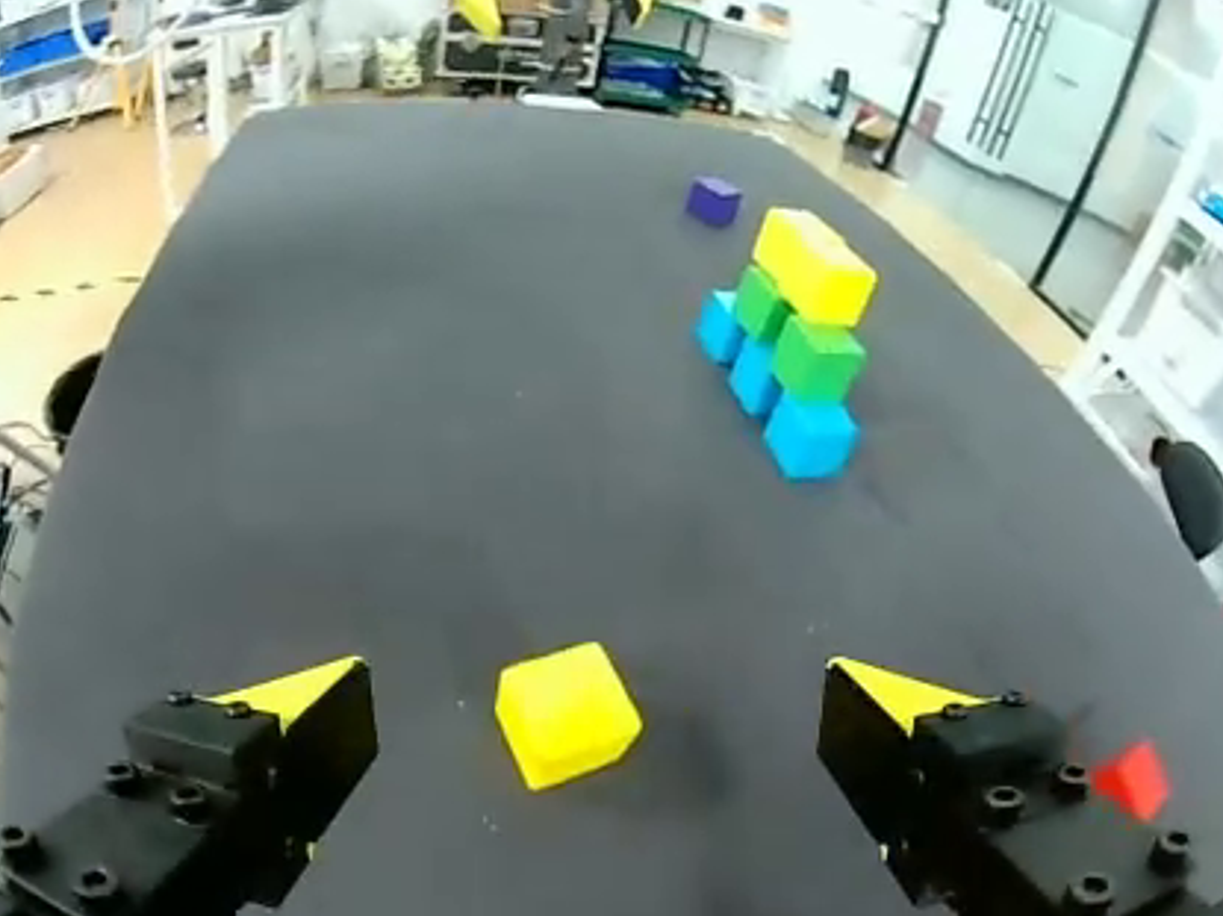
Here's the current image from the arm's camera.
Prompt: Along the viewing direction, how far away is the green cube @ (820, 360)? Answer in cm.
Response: approx. 26.1 cm

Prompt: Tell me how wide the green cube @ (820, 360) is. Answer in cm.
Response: approx. 3.8 cm

